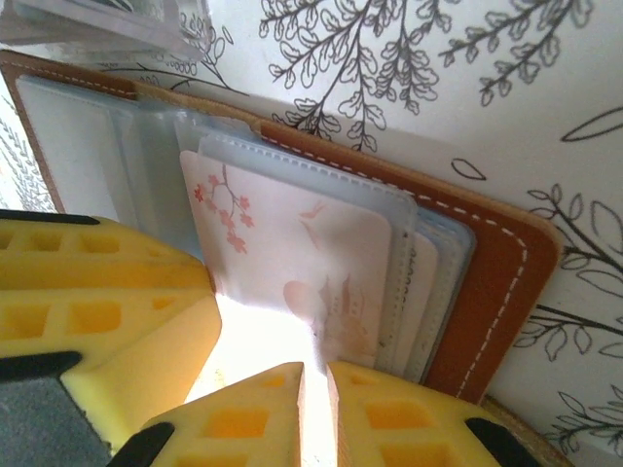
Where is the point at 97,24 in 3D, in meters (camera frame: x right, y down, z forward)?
(-0.039, -0.037, 0.067)

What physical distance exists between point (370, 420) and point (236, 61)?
0.076 metres

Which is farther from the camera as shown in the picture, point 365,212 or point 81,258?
point 81,258

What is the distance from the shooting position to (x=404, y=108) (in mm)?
61

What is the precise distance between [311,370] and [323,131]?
0.062 metres

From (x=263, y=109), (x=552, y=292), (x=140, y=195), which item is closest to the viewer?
(x=552, y=292)

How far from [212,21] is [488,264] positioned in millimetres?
72

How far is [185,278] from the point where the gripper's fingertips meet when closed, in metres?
0.044

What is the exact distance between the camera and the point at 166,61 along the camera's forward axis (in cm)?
9.3

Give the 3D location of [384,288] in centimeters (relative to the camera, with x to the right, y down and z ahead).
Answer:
(1.3, 1.1, 7.3)

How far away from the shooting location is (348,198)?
0.069 metres

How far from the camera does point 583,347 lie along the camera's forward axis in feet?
0.197

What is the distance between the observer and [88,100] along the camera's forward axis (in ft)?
0.344

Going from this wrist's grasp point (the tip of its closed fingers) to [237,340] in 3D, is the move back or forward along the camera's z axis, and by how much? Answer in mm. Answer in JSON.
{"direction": "forward", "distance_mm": 23}

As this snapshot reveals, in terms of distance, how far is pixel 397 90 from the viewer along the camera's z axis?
60 mm

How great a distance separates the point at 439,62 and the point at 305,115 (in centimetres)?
2.8

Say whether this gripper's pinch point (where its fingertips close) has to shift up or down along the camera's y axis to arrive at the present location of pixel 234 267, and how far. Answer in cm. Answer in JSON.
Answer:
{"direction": "up", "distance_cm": 2.7}

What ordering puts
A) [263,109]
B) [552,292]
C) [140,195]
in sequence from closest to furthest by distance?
[552,292] < [263,109] < [140,195]

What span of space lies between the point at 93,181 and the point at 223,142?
0.068 metres

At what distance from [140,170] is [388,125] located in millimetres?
75

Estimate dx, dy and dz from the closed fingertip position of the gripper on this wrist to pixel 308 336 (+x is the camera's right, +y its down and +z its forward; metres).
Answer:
(-0.003, -0.010, 0.000)

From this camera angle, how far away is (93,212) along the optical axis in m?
0.135

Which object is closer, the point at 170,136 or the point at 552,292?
the point at 552,292

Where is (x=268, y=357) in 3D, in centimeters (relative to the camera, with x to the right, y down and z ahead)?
(-1.3, 3.6, 11.0)

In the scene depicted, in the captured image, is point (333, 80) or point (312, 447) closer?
point (333, 80)

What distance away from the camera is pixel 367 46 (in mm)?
60

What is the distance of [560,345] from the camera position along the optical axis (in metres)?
0.062
